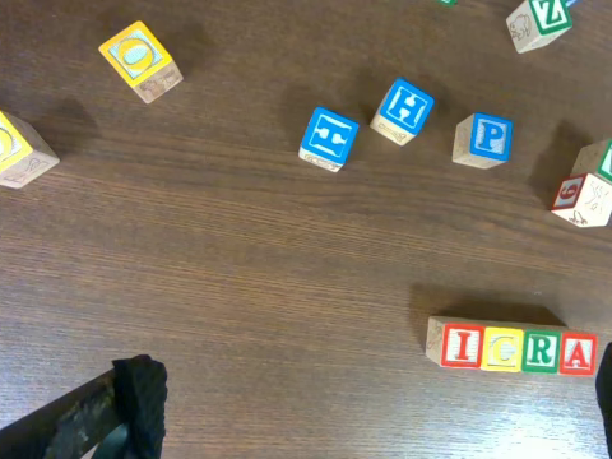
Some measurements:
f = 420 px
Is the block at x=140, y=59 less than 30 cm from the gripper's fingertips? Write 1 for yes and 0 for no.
1
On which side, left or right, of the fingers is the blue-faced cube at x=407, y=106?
Right.
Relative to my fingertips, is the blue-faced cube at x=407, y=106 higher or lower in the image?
Higher.
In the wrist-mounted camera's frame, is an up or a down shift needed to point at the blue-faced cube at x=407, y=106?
Up.
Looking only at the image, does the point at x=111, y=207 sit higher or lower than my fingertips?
Higher.
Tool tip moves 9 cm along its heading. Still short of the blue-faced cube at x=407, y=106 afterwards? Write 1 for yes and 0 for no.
1
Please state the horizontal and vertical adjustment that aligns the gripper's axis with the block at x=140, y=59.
13.6 cm left / 5.6 cm up.
